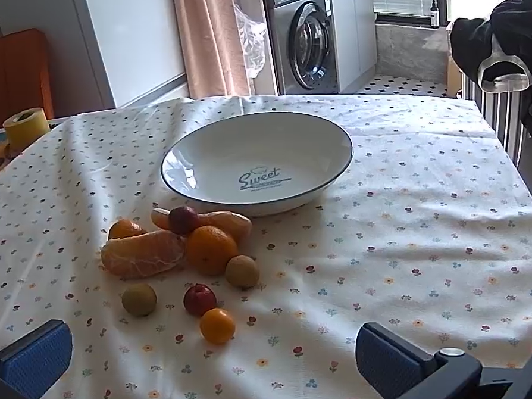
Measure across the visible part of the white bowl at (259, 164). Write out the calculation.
Actual size ≈ 20.0 cm
Opposite edges: (163, 179), (352, 150)
Apparent size = sqrt((352 - 163)^2 + (179 - 150)^2) = 191 px
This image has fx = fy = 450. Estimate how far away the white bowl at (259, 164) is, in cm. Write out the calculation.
Depth = focal length * actual size / apparent size = 450 * 20.0 / 191 = 47.1 cm
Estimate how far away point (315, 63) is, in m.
2.070
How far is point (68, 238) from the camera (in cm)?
46.6
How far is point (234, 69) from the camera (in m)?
1.526
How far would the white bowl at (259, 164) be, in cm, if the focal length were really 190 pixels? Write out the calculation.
Depth = focal length * actual size / apparent size = 190 * 20.0 / 191 = 19.9 cm
